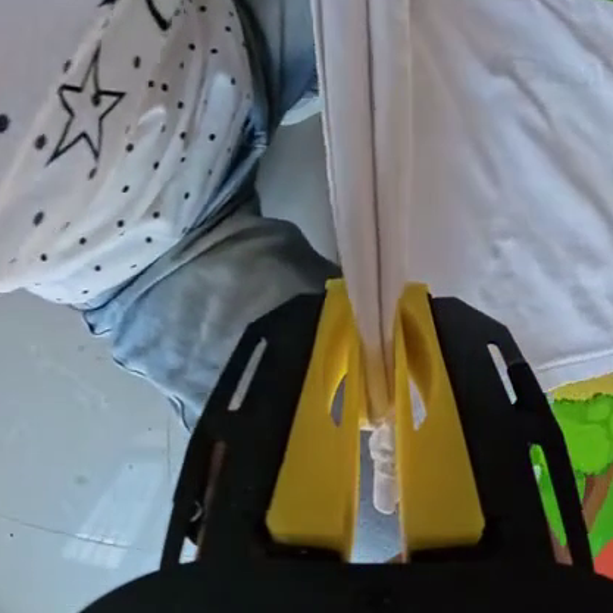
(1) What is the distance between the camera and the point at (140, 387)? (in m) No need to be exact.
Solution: I'd say 1.04 m.
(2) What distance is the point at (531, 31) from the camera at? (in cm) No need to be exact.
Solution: It's roughly 32 cm from the lens.
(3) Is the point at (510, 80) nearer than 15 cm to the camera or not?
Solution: No.
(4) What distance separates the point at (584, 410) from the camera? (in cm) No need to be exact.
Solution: Approximately 36 cm.
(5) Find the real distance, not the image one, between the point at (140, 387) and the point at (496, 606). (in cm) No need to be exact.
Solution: I'd say 111 cm.
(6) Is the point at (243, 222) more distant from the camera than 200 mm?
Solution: Yes.
